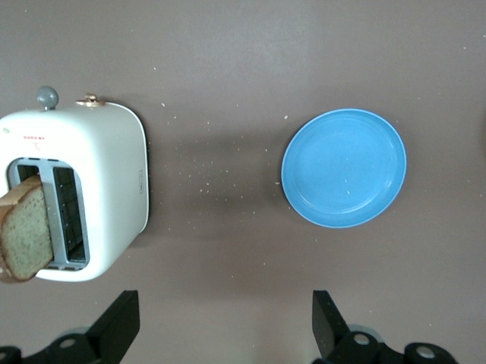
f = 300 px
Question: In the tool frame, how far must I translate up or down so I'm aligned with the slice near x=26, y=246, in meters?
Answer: 0.021 m down

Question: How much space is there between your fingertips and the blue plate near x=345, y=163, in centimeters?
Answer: 37.9 cm

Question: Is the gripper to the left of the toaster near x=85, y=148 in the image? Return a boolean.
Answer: false

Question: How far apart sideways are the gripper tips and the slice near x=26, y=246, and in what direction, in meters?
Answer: 0.239 m to the left

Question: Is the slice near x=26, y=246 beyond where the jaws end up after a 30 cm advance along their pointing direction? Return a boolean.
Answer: false

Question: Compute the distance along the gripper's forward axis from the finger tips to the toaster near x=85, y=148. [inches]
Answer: 6.8 in

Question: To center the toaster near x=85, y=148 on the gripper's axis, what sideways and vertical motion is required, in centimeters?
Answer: 17.1 cm to the left, then 8.9 cm up

